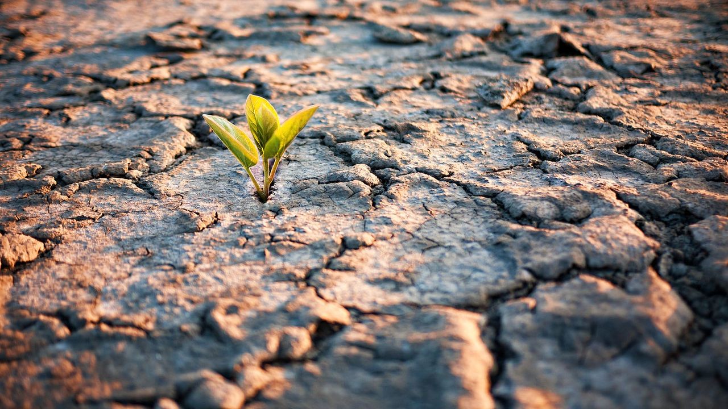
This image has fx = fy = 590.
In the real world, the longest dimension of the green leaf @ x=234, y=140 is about 3.6 cm.
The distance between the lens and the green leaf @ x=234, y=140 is 31.2 cm.
